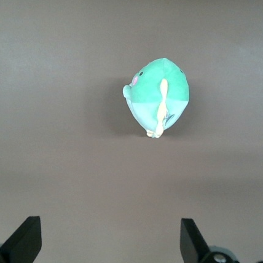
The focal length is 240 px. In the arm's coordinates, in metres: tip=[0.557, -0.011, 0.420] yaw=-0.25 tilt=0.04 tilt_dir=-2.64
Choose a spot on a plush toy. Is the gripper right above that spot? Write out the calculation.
Plush toy: pixel (156, 96)
Going straight down, the gripper lands at: (127, 137)
Error right in the image: about 0.053 m
Error up in the image: about 0.093 m
Image right, in the arm's axes = (cos(yaw), sin(yaw)) = (cos(-0.25), sin(-0.25)) = (0.969, -0.247)
Image up, in the arm's axes = (-sin(yaw), cos(yaw)) = (0.247, 0.969)
Move = error right * image right + error up * image up = 0.053 * (0.969, -0.247) + 0.093 * (0.247, 0.969) = (0.074, 0.077) m
New position = tip + move = (0.557, -0.011) + (0.074, 0.077) = (0.631, 0.066) m
Distance to move = sqrt(0.074^2 + 0.077^2) = 0.107 m
Lined up (within 0.02 m)? 0.107 >= 0.02, so no
